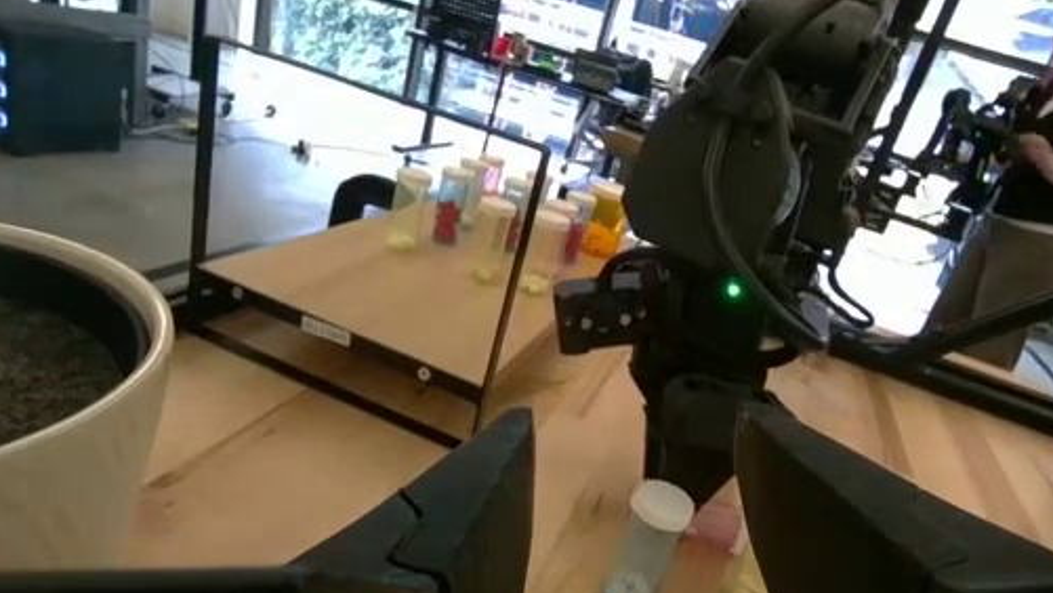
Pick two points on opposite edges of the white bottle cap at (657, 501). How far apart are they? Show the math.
Physical span ≈ 2.7 cm
Edge pixels: (641, 485), (684, 528)
Apparent span = √((684 - 641)² + (528 - 485)²) = 61 px
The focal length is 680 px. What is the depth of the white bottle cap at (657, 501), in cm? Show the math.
Depth = focal length · physical span / apparent span = 680 · 2.7 / 61 = 30.1 cm
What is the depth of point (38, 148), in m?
2.412
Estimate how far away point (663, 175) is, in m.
0.265
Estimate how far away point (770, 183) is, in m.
0.254
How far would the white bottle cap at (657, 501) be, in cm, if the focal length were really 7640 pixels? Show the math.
Depth = focal length · physical span / apparent span = 7640 · 2.7 / 61 = 338.2 cm
